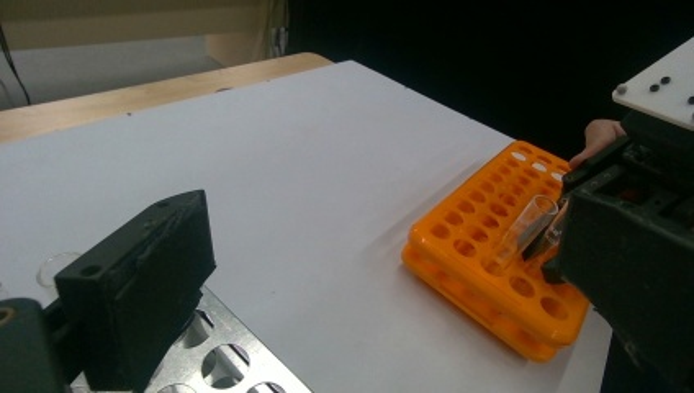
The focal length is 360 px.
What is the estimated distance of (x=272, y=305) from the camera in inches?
9.79

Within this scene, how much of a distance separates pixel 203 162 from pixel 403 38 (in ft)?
3.704

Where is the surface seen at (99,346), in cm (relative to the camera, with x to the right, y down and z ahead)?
(-4.2, 2.5, 5.9)

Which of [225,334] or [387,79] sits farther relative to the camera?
[387,79]

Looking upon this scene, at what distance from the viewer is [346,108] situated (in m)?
0.503

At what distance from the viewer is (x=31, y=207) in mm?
275

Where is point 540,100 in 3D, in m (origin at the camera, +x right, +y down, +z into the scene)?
(0.566, -0.274, 1.018)

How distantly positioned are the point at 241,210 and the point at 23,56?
2.216 meters

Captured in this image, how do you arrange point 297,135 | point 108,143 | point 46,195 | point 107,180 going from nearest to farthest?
point 46,195
point 107,180
point 108,143
point 297,135

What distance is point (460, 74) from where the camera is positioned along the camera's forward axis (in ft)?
3.830

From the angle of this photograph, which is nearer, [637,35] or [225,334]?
[225,334]

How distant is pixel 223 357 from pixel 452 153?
0.365 meters

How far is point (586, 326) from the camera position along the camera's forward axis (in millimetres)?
282

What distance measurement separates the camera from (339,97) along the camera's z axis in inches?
20.77

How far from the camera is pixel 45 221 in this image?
10.49 inches

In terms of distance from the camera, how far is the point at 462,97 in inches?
46.79

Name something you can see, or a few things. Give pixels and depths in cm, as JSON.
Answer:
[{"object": "test tube", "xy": [532, 225], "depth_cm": 20.8}, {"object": "orange rack", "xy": [475, 238], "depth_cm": 28.3}, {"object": "metal rack", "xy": [216, 356], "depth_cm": 19.2}]

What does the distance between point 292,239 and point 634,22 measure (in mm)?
995
